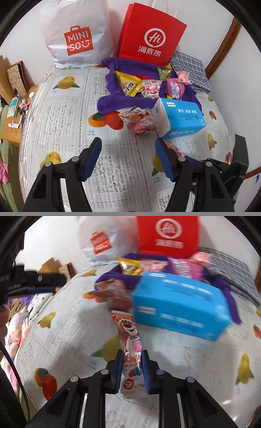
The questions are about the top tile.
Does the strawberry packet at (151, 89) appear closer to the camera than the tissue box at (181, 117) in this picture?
Nope
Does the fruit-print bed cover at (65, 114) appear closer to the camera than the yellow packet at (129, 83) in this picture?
Yep
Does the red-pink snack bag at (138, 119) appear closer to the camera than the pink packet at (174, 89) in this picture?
Yep
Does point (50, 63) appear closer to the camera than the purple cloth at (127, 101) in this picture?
Nope
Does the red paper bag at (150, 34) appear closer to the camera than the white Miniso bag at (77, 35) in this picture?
Nope
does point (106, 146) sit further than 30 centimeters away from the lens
Nope
